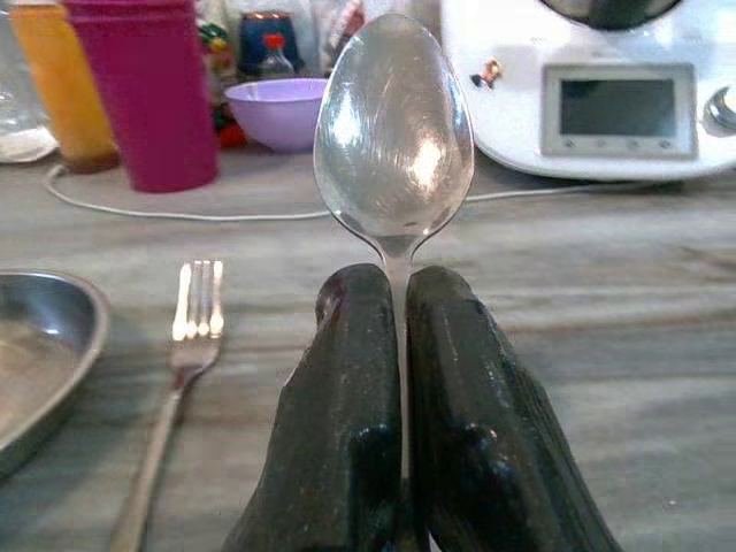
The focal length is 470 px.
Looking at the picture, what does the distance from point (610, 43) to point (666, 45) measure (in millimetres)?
43

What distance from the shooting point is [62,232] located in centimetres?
35.0

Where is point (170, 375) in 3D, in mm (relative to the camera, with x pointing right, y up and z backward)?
(-88, -48, -207)

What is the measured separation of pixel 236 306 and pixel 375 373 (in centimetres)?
20.5

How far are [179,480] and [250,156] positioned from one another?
0.403m

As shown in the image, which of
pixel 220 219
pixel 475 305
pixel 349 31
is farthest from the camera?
pixel 349 31

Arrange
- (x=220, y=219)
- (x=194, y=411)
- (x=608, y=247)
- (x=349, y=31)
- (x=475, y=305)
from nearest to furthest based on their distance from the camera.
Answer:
(x=475, y=305), (x=194, y=411), (x=608, y=247), (x=220, y=219), (x=349, y=31)

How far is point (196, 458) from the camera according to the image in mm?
169

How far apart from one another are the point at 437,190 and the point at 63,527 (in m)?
0.157

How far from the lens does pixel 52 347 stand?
206 millimetres

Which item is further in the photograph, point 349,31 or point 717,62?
point 349,31

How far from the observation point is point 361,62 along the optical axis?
0.127 meters

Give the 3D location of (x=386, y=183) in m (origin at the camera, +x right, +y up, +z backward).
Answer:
(0.005, 0.022, -0.122)

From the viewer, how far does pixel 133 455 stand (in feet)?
0.561

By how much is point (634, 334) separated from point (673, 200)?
202 mm

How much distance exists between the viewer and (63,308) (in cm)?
21.7

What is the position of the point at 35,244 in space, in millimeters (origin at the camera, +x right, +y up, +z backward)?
(-238, 17, -332)

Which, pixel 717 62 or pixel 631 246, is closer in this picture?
pixel 631 246

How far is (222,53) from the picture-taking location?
56.9 cm

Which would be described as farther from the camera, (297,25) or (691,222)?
(297,25)

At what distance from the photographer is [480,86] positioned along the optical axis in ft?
1.301

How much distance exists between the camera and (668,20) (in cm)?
38.3

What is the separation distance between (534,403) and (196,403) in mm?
165
